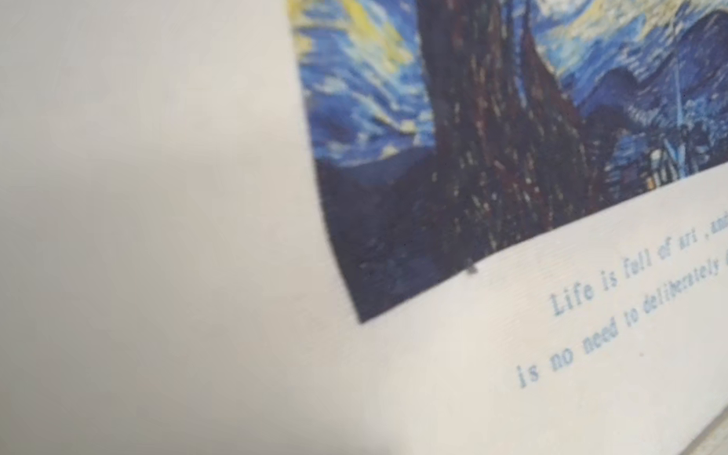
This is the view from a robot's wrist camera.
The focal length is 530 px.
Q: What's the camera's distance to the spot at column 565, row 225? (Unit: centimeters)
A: The depth is 11.9 cm.
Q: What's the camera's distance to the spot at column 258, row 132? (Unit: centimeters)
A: The depth is 8.1 cm.
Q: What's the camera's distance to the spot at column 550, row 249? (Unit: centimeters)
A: The depth is 11.7 cm.
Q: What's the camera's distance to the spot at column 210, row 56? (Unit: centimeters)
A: The depth is 7.8 cm.
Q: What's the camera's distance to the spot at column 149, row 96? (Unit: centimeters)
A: The depth is 7.5 cm.
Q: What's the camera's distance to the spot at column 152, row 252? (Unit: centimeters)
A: The depth is 7.6 cm.
